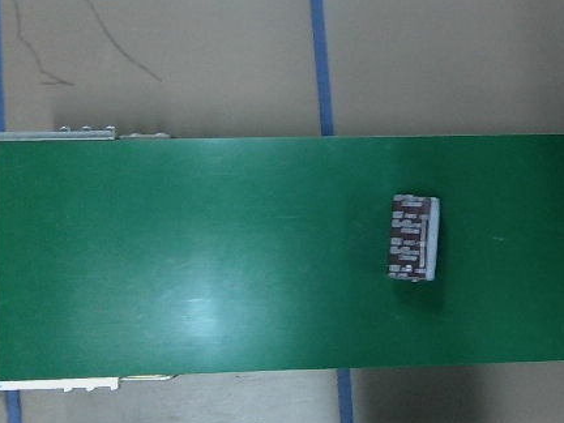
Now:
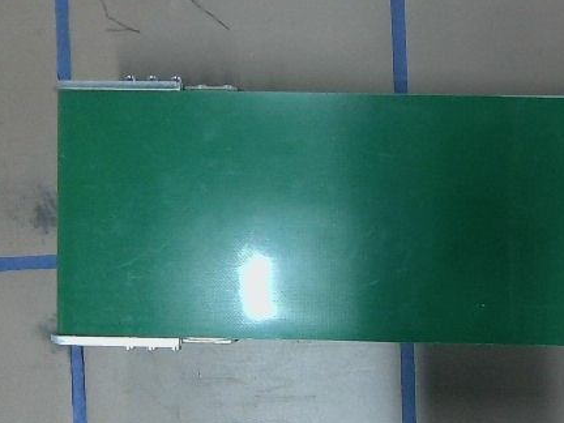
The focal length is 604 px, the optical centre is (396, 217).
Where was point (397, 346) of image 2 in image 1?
[334, 375]
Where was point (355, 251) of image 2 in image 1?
[289, 284]
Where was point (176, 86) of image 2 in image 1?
[110, 135]
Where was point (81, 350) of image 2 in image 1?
[18, 397]
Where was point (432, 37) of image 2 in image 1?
[355, 84]
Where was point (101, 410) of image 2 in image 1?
out of view
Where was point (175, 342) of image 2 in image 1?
[114, 381]
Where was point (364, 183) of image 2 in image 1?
[295, 220]
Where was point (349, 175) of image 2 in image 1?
[280, 213]
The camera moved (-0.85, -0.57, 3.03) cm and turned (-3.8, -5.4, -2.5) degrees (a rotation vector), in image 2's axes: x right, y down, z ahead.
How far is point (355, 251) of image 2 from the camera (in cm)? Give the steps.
In image 1: (289, 284)
Lens distortion: small
Without the rotation = (289, 284) rotated by (3.8, 5.4, 2.5) degrees = (345, 240)
Disparity in y = 240 - 251 = -11 px
Pixels from centre = 240 - 217 = 23 px
Depth = (focal length * move down - pixels from centre * move ahead) / disparity = (604 * (-0.57) - 23 * 3.03) / (-11) = (-344.28 - 69.69) / (-11) = -413.97 / (-11) = 37.6 cm
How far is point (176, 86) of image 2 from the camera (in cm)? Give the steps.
In image 1: (110, 135)
Lens distortion: small
Without the rotation = (110, 135) rotated by (3.8, 5.4, 2.5) degrees = (179, 87)
Disparity in x = 179 - 176 = 3 px, too small to triangulate
Estimated depth ≈ 36.4 cm
